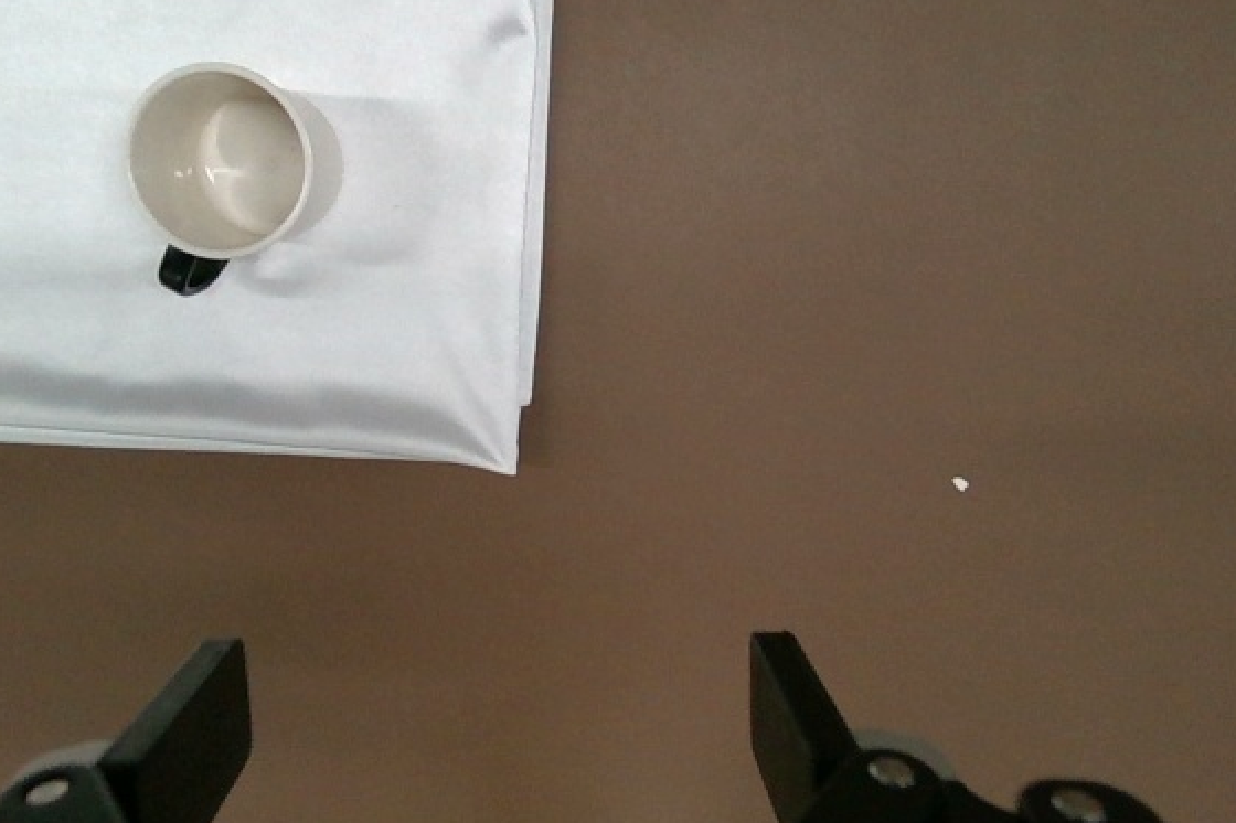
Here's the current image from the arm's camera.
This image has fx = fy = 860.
### How far should the jaws open to grab the cup at (x=232, y=157) in cm? Leave out the unit.
10.2

### Need depth of the cup at (x=232, y=157) from the camera. Answer in cm. Leave out the unit.
49.7

